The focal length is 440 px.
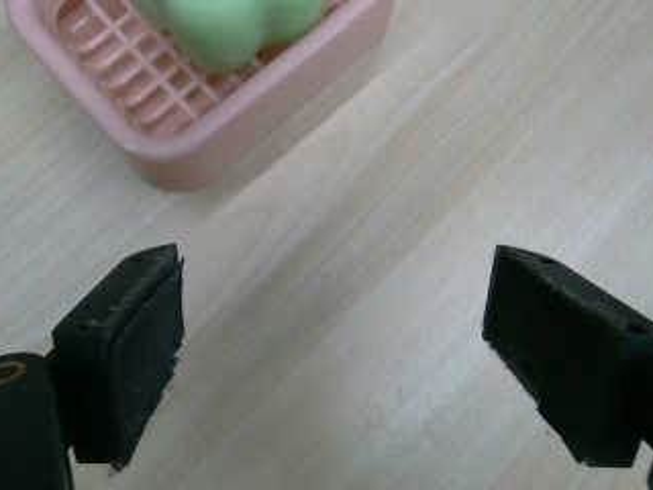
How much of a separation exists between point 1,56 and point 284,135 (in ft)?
0.374

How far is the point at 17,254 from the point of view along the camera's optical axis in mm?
152

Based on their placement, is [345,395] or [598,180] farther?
[598,180]

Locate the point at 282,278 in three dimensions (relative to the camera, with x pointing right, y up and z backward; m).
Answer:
(-0.017, -0.013, -0.164)

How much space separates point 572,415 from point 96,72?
167 millimetres

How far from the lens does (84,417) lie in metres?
0.065

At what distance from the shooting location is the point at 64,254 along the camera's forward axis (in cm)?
15.5

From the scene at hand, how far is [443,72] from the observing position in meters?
0.183

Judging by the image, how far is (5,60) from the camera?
0.160 m

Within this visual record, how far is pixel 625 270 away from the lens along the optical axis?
0.182m

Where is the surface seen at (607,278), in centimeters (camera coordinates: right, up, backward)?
(11.0, -1.3, -18.1)

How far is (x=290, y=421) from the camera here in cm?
15.8

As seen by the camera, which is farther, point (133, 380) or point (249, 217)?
point (249, 217)

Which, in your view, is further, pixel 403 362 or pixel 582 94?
pixel 582 94

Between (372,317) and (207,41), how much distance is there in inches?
4.28

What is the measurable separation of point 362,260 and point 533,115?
3.67 inches

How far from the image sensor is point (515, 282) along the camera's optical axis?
9.1cm

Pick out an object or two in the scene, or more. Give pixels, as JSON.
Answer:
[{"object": "dish", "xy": [170, 123]}]
